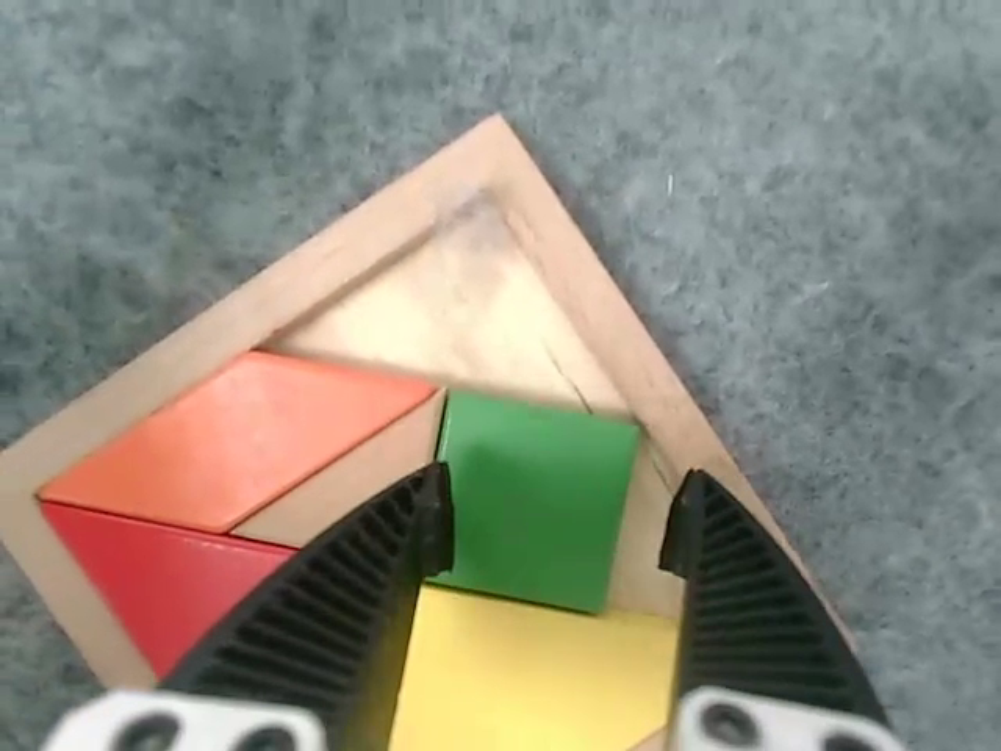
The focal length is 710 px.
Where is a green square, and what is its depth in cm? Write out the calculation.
Location: (535, 498)
Edge pixels: (510, 598), (545, 405)
Apparent size = √((545 - 510)² + (598 - 405)²) = 196 px
True size ≈ 4.1 cm
Distance = focal length · true size / apparent size = 710 · 4.1 / 196 = 14.9 cm
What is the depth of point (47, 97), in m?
0.16
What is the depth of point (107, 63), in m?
0.15
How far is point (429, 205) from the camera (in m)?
0.15
